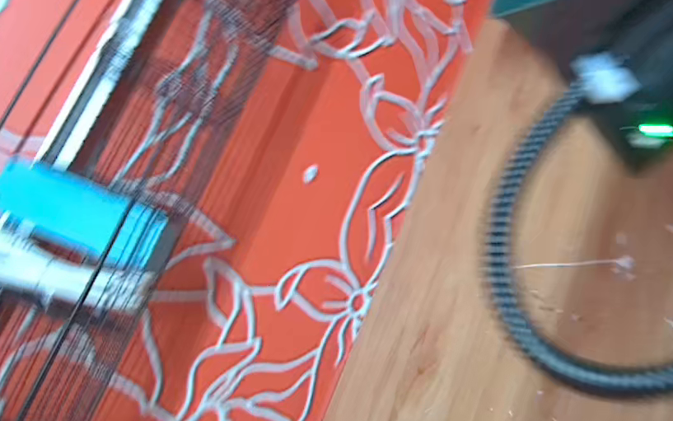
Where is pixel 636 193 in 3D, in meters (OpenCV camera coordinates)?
(0.250, -0.014, 0.431)

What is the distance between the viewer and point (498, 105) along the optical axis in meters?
0.67

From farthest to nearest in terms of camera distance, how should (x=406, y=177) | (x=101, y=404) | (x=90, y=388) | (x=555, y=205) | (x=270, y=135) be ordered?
1. (x=406, y=177)
2. (x=270, y=135)
3. (x=101, y=404)
4. (x=90, y=388)
5. (x=555, y=205)

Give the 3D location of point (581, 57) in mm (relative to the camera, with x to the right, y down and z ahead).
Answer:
(86, -50, 182)

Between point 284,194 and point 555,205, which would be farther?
point 284,194

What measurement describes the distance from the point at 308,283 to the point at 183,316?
0.508ft

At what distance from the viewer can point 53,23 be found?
1.986ft

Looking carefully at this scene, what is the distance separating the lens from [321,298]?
29.06 inches

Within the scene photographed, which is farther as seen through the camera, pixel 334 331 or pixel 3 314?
pixel 334 331

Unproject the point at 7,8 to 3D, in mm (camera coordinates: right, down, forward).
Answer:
(-316, -185, 590)

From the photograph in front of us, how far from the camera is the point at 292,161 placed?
2.368ft

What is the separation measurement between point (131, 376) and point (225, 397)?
0.11m

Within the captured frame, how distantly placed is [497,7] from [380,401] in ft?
1.41

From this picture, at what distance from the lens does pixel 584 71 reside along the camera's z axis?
0.591ft

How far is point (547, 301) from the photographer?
468 mm

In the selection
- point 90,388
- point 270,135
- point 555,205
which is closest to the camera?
point 555,205

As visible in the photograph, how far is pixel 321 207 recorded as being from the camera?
737 millimetres

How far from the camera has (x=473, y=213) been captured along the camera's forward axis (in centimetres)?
61.4

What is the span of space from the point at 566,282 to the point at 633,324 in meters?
0.08

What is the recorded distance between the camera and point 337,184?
746 millimetres

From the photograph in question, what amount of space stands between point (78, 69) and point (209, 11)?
5.98 inches

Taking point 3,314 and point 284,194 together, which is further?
point 284,194

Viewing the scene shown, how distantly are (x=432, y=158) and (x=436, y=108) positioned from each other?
95 millimetres
